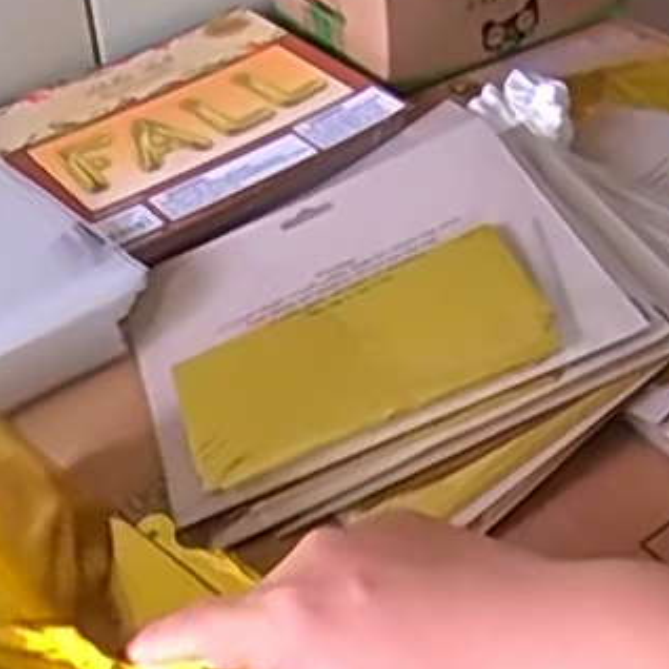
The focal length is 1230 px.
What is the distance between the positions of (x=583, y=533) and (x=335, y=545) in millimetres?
147

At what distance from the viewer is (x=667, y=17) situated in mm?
1464

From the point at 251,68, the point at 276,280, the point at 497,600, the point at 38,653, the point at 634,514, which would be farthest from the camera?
the point at 251,68

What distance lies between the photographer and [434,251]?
529mm

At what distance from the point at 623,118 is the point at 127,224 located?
0.279 m

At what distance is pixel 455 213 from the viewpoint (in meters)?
0.554

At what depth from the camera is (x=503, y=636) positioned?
0.333 m

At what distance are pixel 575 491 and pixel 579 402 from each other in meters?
0.035

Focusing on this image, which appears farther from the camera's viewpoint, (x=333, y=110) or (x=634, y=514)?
(x=333, y=110)

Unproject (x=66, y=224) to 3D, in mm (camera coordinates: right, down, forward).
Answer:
(-131, -54, 591)

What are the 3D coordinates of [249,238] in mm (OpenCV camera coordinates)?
(-41, -46, 588)

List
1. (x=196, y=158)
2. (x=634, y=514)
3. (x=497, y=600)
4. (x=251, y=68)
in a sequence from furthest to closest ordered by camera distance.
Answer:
(x=251, y=68) > (x=196, y=158) > (x=634, y=514) > (x=497, y=600)

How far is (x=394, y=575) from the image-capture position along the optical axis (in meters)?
0.352

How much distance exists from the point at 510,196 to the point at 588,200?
0.039 meters

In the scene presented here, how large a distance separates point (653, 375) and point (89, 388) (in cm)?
24.1

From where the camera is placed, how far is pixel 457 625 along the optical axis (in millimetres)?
337

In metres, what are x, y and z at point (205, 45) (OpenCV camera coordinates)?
(-0.079, -0.177, 0.739)

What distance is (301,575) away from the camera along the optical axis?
1.167ft

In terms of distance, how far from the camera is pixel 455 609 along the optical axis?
34.0 cm

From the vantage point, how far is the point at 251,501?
1.563 feet

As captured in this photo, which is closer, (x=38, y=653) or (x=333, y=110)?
(x=38, y=653)

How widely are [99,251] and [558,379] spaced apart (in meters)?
0.223

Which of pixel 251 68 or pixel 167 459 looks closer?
pixel 167 459
